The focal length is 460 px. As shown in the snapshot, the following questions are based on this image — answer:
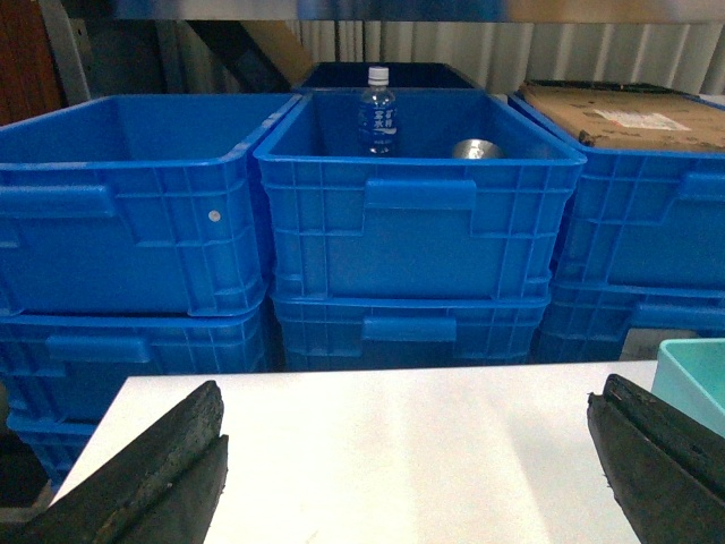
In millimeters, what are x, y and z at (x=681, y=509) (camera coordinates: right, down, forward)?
(53, 39, 78)

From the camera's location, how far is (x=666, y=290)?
530 millimetres

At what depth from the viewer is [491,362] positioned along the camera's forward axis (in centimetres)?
54.6

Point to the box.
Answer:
(693, 379)

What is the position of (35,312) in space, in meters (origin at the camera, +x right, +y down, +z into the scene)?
(-0.350, 0.031, 0.474)

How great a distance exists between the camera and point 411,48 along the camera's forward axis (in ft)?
5.829

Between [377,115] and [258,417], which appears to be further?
[377,115]

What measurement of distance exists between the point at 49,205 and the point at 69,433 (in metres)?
0.311

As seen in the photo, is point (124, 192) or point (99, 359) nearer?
point (124, 192)

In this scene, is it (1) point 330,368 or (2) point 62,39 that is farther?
(2) point 62,39

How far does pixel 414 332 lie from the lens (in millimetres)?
504

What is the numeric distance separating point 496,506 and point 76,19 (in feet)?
2.879

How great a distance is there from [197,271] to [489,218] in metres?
0.290

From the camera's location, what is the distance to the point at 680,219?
0.489 m

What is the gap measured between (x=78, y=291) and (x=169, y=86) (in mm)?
731

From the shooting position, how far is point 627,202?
0.483 m

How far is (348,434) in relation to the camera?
0.411 metres

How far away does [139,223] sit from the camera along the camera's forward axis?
1.368ft
